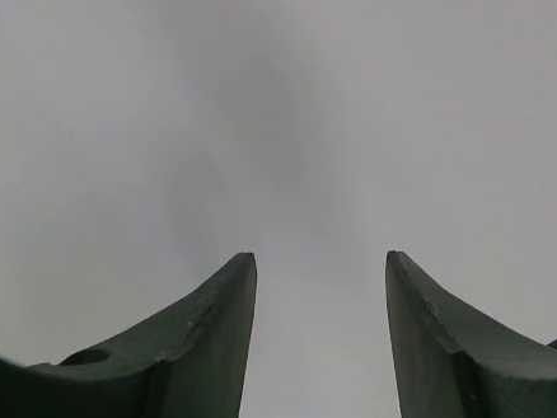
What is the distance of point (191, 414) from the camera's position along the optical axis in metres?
0.08

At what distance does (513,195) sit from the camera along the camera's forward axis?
273mm

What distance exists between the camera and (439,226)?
0.28m

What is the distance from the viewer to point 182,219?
28.0cm

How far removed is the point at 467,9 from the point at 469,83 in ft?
0.13

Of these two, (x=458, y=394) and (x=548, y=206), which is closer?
(x=458, y=394)

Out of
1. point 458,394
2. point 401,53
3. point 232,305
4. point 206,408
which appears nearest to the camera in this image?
point 458,394

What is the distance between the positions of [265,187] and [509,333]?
7.88 inches

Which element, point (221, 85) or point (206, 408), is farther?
point (221, 85)

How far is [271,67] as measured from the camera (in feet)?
0.88

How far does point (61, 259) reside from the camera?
0.29m

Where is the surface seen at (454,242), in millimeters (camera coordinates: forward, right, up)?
(276, 101, -19)

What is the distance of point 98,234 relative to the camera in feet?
0.93

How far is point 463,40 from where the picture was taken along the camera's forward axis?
26.4 cm

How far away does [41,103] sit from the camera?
0.910ft

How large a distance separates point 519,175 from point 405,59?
3.67 inches

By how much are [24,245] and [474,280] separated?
0.25 meters

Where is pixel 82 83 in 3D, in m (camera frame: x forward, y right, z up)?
(0.275, -0.104, 0.067)

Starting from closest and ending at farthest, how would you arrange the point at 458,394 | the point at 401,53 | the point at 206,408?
1. the point at 458,394
2. the point at 206,408
3. the point at 401,53

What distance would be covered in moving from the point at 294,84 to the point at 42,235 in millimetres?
162

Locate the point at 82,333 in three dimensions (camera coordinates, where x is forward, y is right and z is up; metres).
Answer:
(0.289, -0.109, -0.070)

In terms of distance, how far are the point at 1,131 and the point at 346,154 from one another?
18.7 cm

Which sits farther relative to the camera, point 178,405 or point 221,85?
point 221,85
